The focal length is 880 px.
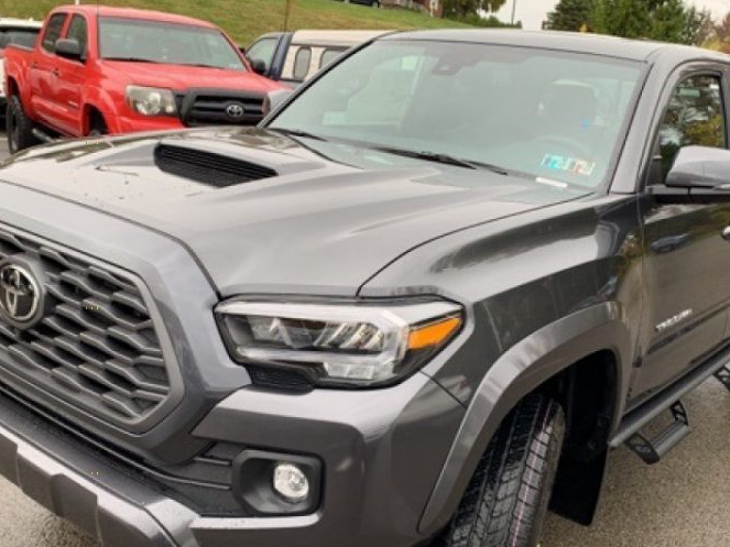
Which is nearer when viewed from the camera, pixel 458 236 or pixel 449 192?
pixel 458 236

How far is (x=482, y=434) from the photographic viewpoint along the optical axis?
2.04 m

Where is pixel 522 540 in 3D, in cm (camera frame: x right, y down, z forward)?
(40, 69, 222)

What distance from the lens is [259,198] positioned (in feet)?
7.86

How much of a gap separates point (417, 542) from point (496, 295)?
2.01ft

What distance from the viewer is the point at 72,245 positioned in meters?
2.18

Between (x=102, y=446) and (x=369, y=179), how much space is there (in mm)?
1092

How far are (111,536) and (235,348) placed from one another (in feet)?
1.71

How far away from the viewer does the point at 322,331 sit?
1960 mm

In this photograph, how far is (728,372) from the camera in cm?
440

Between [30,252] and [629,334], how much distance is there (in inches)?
68.2

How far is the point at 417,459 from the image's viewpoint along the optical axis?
6.34 feet

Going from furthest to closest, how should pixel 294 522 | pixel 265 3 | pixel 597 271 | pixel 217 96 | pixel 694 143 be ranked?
pixel 265 3, pixel 217 96, pixel 694 143, pixel 597 271, pixel 294 522

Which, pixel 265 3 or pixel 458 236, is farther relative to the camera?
pixel 265 3

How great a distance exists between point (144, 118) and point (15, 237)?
228 inches

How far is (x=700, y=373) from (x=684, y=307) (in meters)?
0.61

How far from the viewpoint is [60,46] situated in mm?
8595

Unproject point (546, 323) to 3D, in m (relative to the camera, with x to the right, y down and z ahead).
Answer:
(0.47, 0.13, 2.27)

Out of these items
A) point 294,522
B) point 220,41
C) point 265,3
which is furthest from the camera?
point 265,3

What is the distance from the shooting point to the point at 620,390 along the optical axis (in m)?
2.72

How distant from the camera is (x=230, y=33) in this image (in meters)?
40.2

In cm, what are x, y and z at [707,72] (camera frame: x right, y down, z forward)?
(139, -82, 359)
